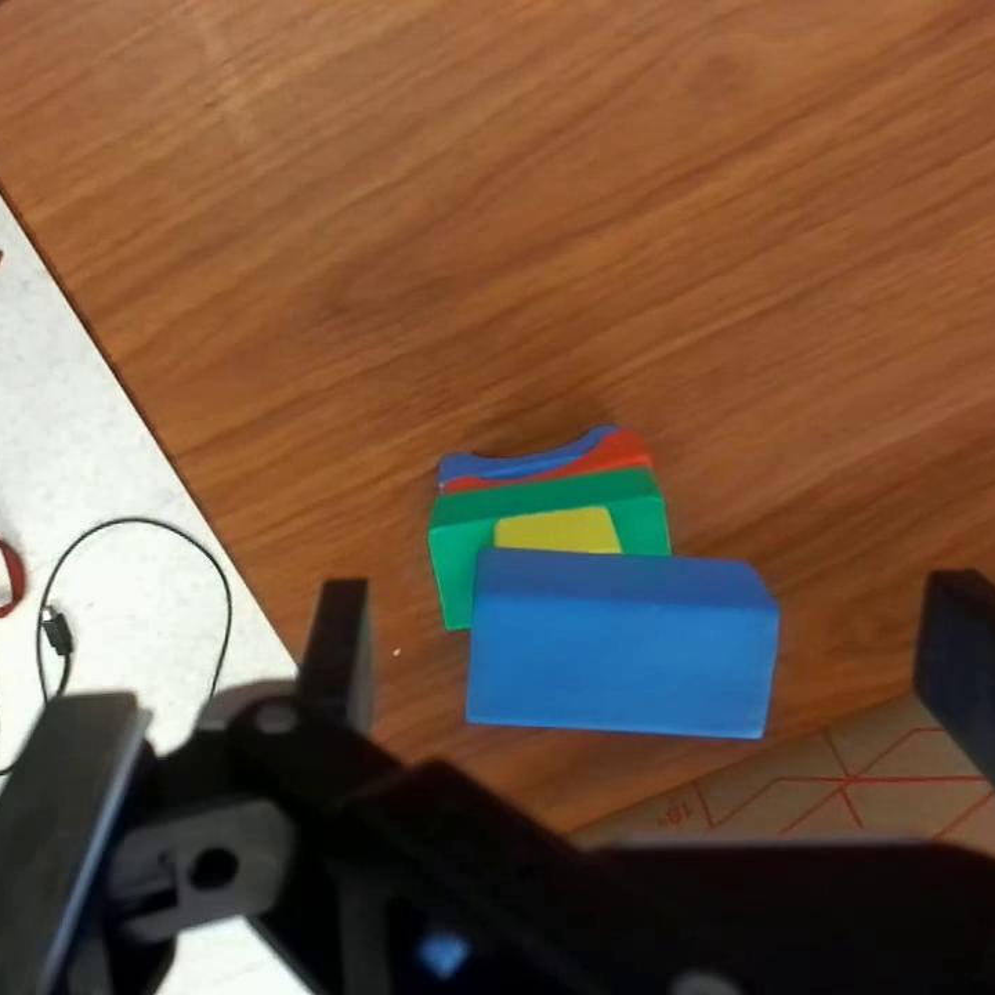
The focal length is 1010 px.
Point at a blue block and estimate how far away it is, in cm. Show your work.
Pixel: (622, 640)
Endpoints: (472, 634), (775, 651)
Apparent size = sqrt((775 - 472)^2 + (651 - 634)^2) = 303 px
Real size ≈ 5.9 cm
Depth = focal length * real size / apparent size = 1010 * 5.9 / 303 = 19.7 cm
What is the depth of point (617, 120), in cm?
31.5
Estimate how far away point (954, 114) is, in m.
0.311
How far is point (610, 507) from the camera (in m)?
0.257
